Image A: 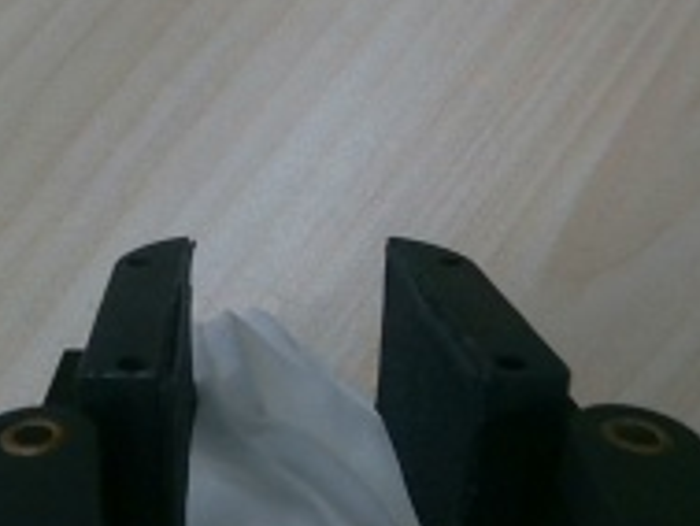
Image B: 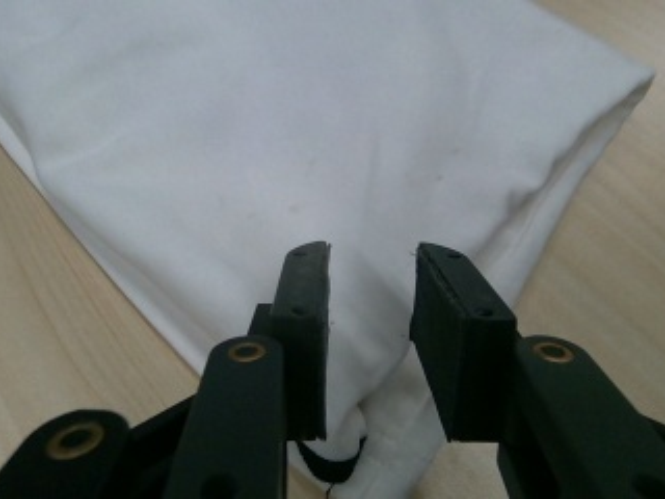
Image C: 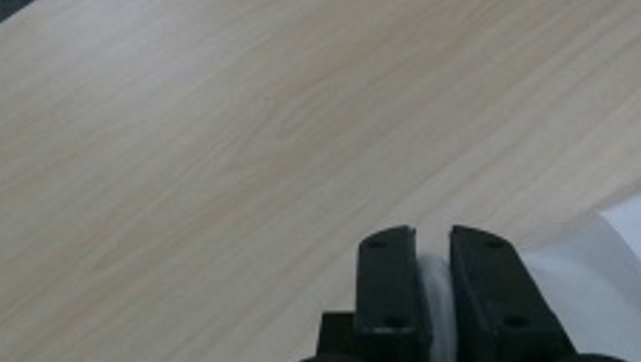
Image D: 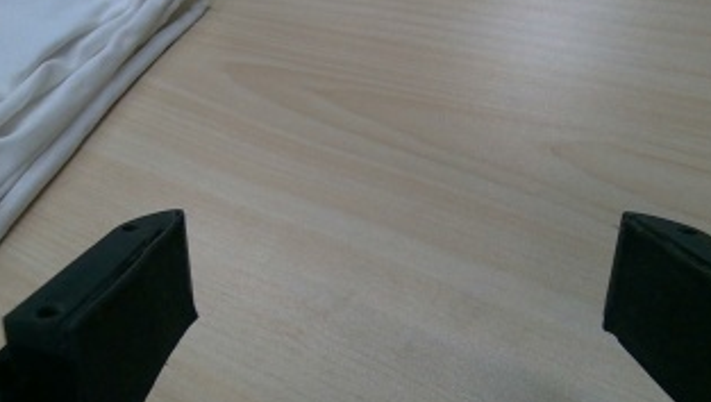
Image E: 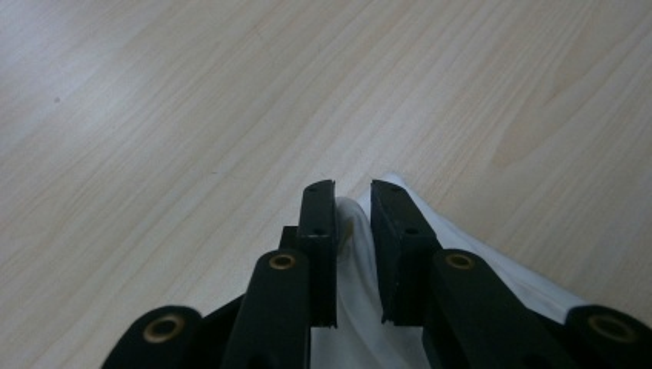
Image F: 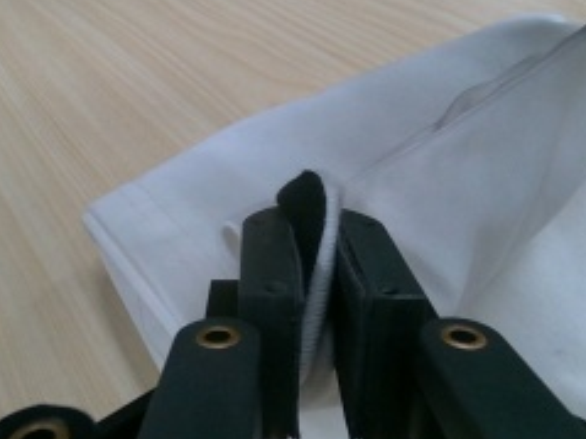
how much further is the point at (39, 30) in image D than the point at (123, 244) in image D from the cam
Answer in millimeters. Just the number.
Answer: 142
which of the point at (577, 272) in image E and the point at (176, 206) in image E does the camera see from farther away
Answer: point at (176, 206) in image E
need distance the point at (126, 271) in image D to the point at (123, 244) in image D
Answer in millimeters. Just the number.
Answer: 8
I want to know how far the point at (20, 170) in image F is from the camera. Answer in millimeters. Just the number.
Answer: 253
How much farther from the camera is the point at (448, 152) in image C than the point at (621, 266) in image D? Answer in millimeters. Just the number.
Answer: 176
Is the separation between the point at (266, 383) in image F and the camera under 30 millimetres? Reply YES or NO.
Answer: NO
